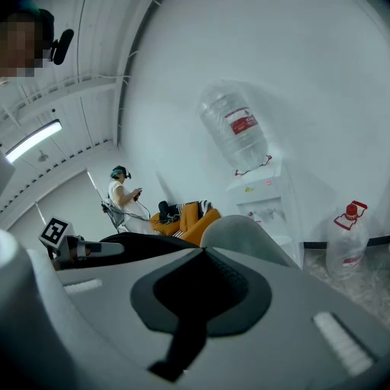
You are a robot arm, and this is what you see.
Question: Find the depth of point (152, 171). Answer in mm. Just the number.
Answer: 1953

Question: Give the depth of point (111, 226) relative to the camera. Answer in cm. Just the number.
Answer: 259.0

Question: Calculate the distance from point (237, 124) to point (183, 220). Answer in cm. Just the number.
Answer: 124.2

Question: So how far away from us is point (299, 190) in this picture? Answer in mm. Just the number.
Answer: 561

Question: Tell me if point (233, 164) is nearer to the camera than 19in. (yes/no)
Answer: No.

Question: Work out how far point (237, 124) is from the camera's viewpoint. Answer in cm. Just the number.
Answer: 44.6

